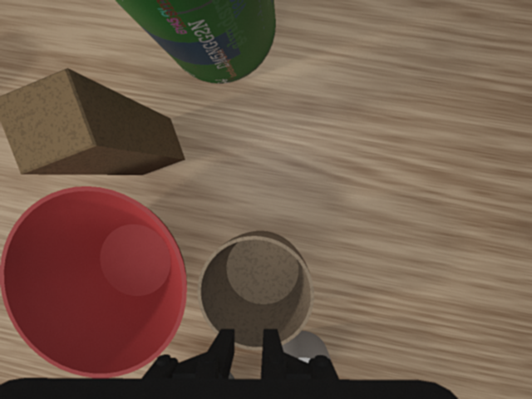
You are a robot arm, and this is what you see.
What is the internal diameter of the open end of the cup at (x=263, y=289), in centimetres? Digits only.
6
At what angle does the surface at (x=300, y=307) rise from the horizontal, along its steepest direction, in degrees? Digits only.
84
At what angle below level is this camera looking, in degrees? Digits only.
84
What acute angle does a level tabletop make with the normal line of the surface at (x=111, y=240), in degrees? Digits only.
89
